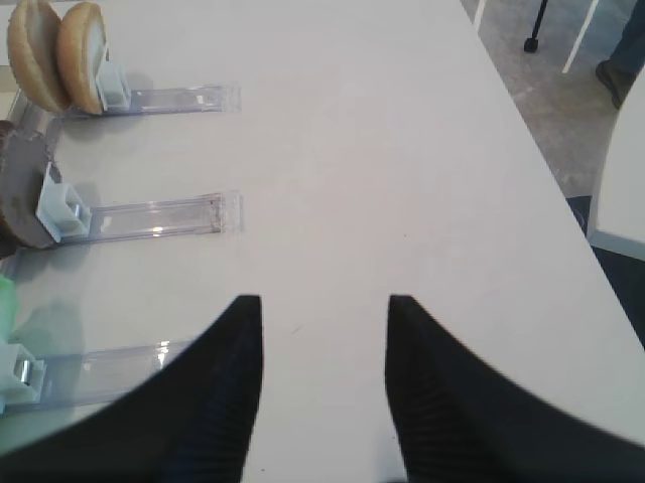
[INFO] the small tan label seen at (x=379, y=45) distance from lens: not found
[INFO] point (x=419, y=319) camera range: 10 centimeters
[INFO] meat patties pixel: (x=19, y=196)
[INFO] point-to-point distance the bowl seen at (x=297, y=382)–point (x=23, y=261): no bowl in this image
